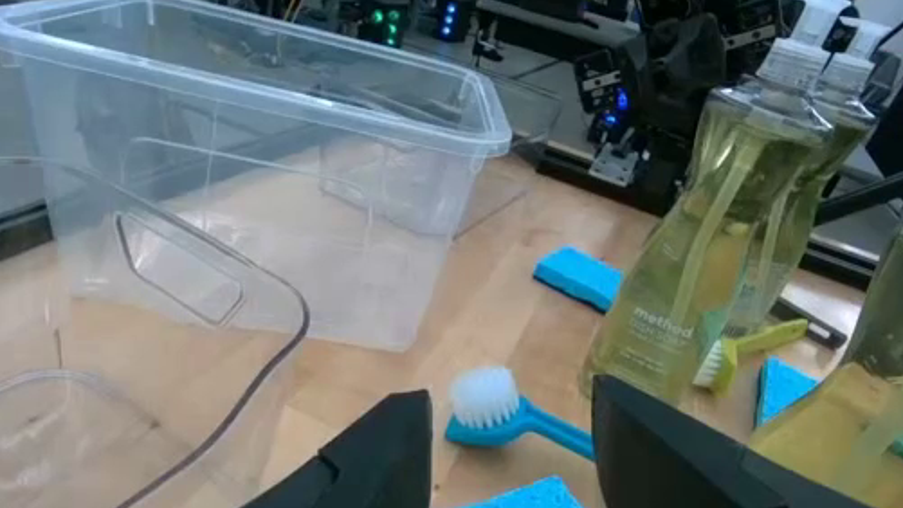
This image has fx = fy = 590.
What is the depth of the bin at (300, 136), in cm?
29.3
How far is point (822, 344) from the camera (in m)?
0.515
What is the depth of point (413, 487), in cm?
8.4
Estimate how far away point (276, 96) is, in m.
0.267
